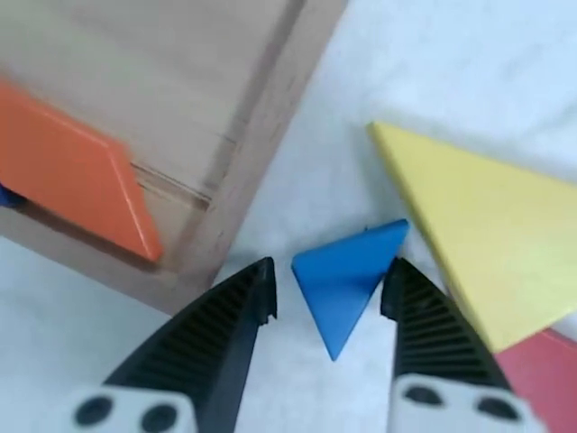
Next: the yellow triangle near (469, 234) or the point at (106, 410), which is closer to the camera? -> The point at (106, 410)
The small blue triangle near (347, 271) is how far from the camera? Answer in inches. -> 5 in
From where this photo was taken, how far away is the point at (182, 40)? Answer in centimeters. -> 11 cm
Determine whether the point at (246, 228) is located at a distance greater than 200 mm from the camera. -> No
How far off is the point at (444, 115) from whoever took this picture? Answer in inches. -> 4 in
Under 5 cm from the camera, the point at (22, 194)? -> No
